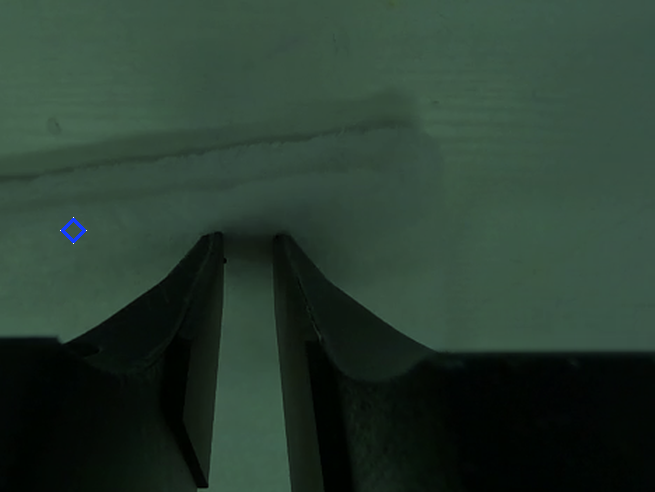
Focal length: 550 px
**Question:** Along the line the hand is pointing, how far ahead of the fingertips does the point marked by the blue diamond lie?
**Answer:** 2.3cm

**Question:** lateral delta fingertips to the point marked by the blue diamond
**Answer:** left: 5.8cm

